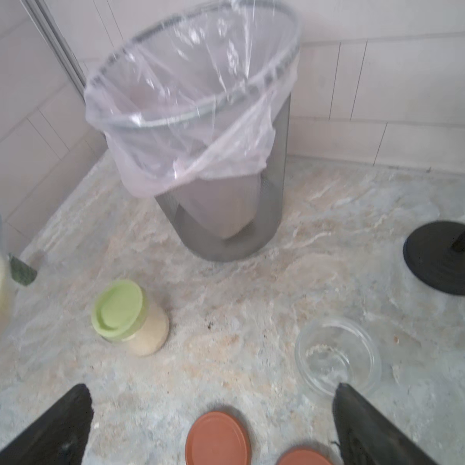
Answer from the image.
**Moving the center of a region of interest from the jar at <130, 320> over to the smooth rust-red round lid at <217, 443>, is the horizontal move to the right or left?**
right

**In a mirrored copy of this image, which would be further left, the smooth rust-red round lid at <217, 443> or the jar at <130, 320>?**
the smooth rust-red round lid

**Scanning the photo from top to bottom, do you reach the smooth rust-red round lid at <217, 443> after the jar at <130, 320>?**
yes

